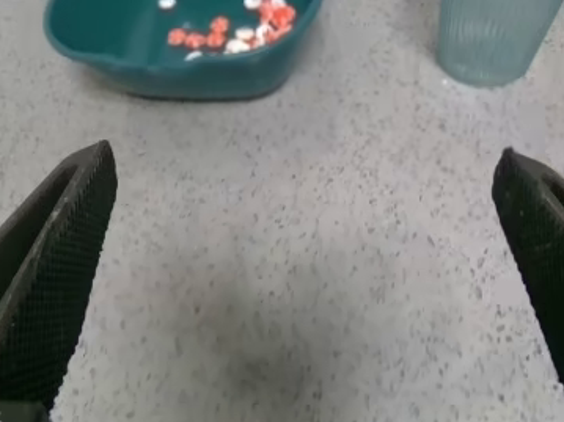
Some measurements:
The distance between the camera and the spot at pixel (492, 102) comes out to thirty-seven centimetres.
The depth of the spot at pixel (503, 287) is thirty-one centimetres.
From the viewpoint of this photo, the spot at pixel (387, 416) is twenty-nine centimetres away.
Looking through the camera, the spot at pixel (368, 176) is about thirty-six centimetres away.
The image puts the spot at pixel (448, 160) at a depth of thirty-five centimetres.
